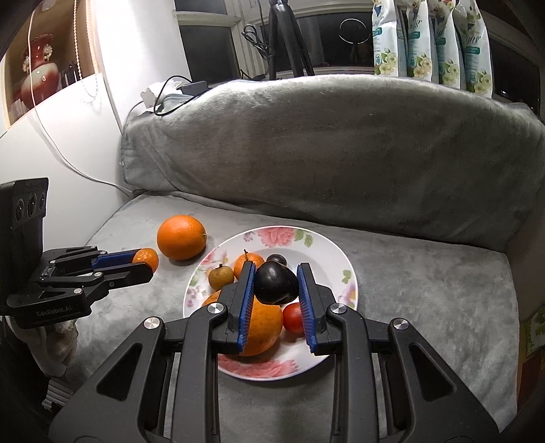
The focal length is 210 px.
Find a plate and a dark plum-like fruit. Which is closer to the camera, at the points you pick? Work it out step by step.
Plate: pixel (327, 252), depth ~ 22.3 cm
Dark plum-like fruit: pixel (275, 283), depth ~ 10.6 cm
Compare the depths: 10.6 < 22.3
Closer: dark plum-like fruit
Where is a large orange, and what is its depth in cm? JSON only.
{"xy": [182, 237], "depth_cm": 26.1}
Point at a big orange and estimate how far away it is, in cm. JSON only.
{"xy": [260, 327], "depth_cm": 14.1}
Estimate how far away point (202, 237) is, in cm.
28.2
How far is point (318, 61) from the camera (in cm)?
79.8
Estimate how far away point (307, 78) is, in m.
0.205
